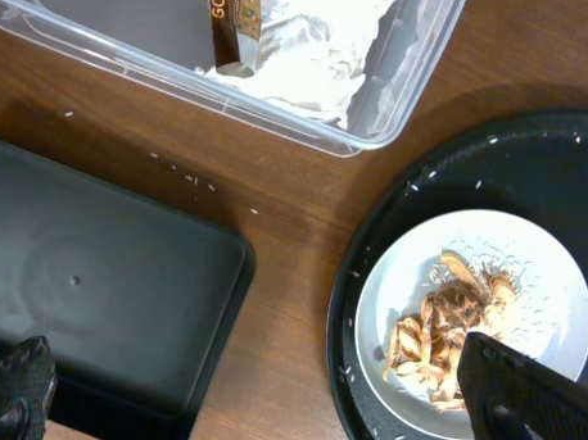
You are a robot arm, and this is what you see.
Input: How far off are the gripper fingertips from the small black tray at x=23, y=252? Measure in mm.
Output: 320 mm
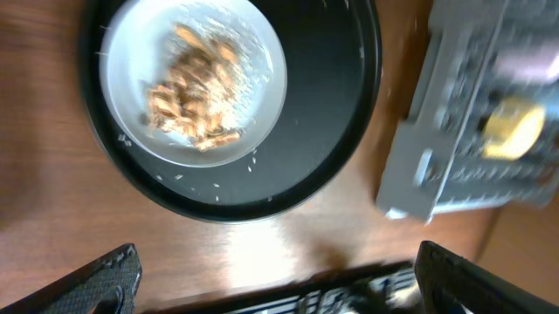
Input: How far off are the gripper fingertips from the small black tray at x=327, y=29? Measure in mm.
Output: 338 mm
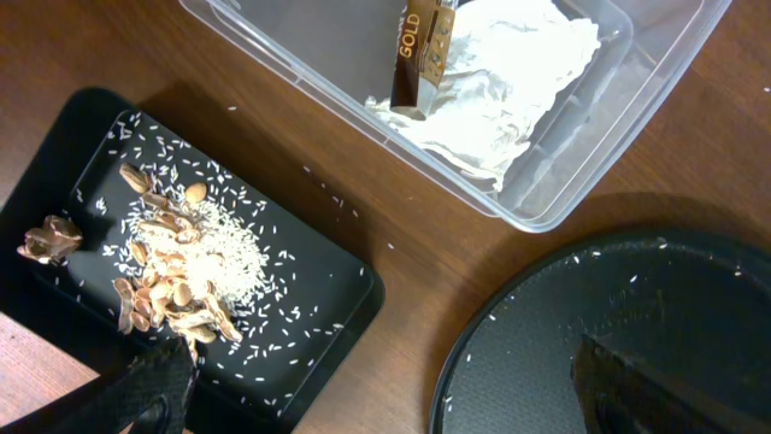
Input: How far off are the gripper fingertips from the black rectangular tray at x=60, y=299? Measure in mm.
Output: 362 mm
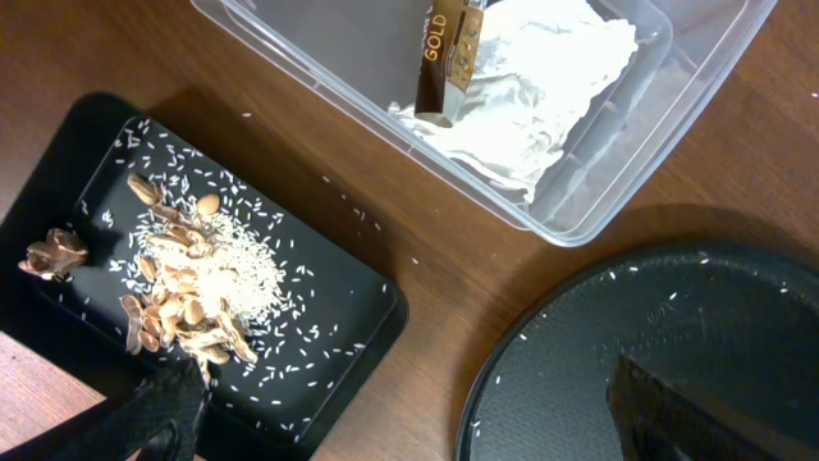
Input: How far off are the gripper fingertips from the small black tray at x=64, y=318? Measure in mm.
Output: 360 mm
